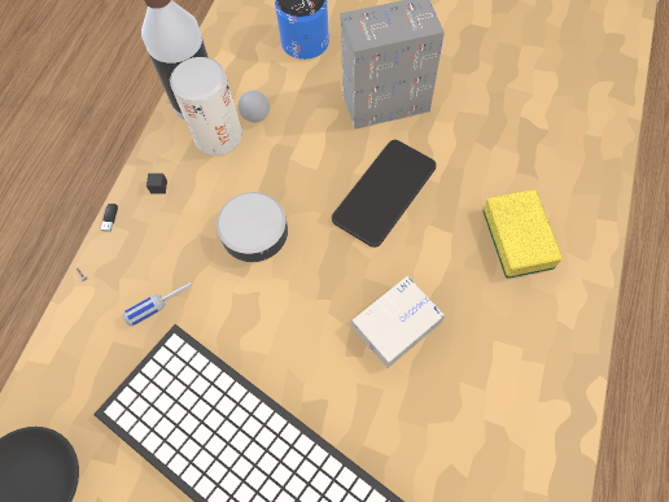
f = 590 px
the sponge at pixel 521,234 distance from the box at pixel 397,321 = 7 inches
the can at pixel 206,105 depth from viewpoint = 28 inches
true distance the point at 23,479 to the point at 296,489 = 12 inches
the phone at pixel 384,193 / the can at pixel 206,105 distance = 10 inches
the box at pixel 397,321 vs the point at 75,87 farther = the point at 75,87
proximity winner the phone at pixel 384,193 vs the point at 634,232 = the phone at pixel 384,193
